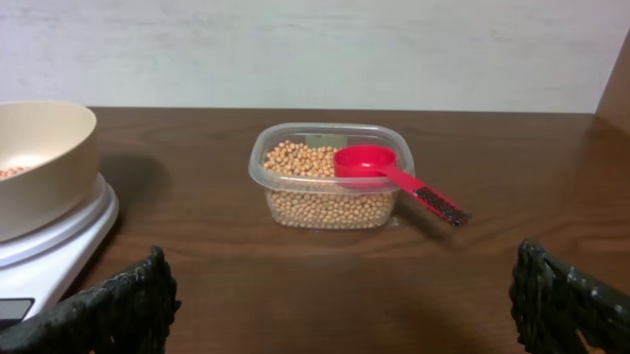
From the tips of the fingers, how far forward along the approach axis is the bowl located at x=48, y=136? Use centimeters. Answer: Estimated 25 cm.
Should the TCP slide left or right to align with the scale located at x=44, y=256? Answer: Easy: left.
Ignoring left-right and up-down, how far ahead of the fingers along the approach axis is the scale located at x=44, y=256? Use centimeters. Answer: Roughly 15 cm.
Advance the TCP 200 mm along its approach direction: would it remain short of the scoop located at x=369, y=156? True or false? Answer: true
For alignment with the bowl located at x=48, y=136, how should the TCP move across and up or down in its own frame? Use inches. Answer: To center the bowl located at x=48, y=136 on the tool axis, the gripper moves 12 in to the left and 2 in down.
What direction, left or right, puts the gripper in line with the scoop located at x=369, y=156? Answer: From what I can see, right.
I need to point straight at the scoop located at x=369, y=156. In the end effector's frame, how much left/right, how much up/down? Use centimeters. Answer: The alignment correction needed for the scoop located at x=369, y=156 in the end effector's frame is 3 cm to the right and 8 cm down.
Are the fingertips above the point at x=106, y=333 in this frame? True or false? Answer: True.
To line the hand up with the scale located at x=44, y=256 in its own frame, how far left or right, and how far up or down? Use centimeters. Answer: Move the gripper 24 cm to the left and 11 cm down.
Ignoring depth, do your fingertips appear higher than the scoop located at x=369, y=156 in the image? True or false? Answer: False.
